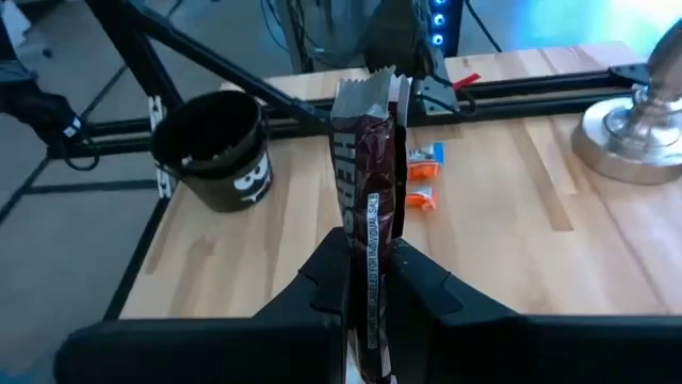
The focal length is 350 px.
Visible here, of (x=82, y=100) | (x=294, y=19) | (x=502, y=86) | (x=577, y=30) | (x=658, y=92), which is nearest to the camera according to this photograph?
(x=658, y=92)

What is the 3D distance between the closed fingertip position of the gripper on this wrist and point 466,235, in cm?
33.6

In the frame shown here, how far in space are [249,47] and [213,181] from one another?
7.520ft

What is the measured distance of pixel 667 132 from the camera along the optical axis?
0.40m

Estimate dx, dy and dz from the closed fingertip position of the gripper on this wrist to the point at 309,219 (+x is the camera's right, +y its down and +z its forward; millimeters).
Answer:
(-49, 21, 354)

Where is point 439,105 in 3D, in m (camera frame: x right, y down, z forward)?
(0.155, -0.129, 0.529)

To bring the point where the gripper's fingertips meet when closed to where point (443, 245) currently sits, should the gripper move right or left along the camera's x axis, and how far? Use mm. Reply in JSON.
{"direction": "right", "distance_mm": 114}

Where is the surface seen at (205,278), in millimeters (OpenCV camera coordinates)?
(-165, 111, 428)

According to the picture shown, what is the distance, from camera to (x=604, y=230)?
388 mm

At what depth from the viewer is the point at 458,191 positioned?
0.45 meters

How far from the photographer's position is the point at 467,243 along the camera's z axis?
405 mm

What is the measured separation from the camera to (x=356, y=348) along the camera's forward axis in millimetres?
91

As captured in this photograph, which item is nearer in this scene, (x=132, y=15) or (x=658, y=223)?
(x=658, y=223)

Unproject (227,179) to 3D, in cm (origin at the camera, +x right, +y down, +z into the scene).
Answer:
(-13.6, -1.2, 42.4)

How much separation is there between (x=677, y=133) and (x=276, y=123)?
53.3 centimetres

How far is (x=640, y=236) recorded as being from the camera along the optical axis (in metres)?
0.38

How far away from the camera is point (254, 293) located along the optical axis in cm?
40.5

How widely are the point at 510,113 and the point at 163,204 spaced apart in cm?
54.2

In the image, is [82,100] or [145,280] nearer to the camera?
[145,280]

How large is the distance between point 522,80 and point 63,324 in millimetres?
1737

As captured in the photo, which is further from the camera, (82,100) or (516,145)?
(82,100)

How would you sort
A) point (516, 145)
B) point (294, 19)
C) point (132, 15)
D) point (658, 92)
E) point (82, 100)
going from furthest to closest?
point (82, 100)
point (294, 19)
point (516, 145)
point (132, 15)
point (658, 92)

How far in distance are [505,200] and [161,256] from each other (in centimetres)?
45.4

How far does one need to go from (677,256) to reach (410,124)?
0.35 meters

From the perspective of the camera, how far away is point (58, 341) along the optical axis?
1.30 metres

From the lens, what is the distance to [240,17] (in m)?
2.81

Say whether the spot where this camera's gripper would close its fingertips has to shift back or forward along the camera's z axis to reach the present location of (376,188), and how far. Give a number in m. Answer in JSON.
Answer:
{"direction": "back", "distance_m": 0.027}
